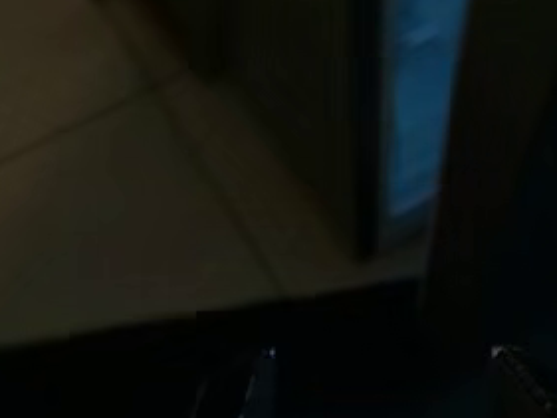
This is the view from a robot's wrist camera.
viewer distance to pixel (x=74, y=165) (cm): 84.5
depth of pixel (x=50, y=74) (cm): 89.5
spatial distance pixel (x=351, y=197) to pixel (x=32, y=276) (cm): 34.6
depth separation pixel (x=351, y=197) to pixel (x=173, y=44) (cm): 20.7
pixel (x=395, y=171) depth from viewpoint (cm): 62.5
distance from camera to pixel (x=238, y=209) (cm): 80.6
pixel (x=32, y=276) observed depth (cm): 80.0
